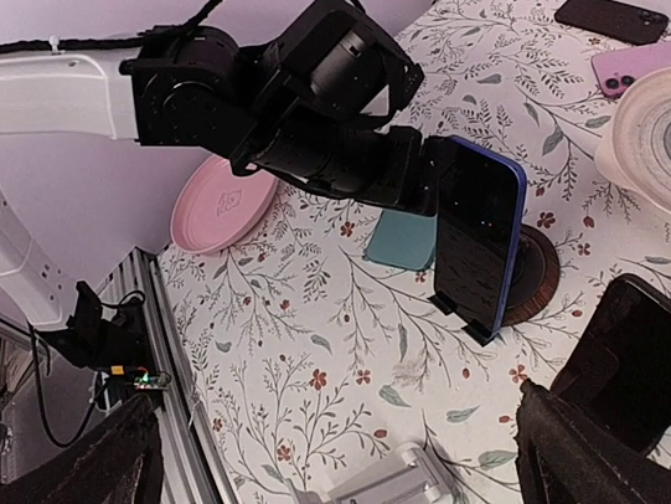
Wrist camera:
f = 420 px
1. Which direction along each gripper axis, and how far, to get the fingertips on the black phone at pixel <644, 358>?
Right 150 millimetres, down 47 millimetres, forward 47 millimetres.
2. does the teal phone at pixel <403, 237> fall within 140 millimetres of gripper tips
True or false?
False.
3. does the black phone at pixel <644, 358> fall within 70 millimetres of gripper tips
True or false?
False.
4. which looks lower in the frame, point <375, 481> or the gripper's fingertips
Point <375, 481>.
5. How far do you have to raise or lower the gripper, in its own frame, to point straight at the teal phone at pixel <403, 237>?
Down 115 millimetres.
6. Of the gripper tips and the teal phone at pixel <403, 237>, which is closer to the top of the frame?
The teal phone at pixel <403, 237>.
